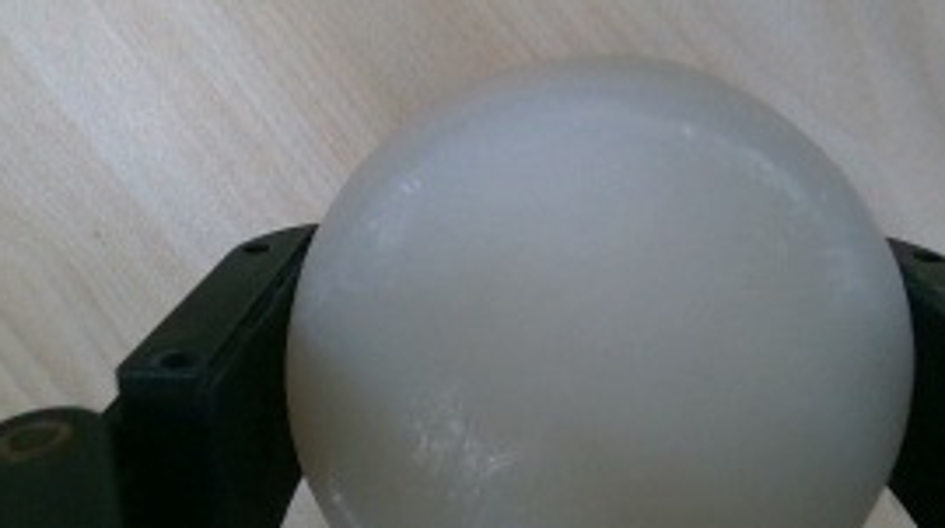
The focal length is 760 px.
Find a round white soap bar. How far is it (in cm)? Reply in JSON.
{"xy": [600, 347], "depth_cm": 7.3}
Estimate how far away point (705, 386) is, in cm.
7.3
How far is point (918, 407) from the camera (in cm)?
8.2
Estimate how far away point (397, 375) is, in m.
0.075
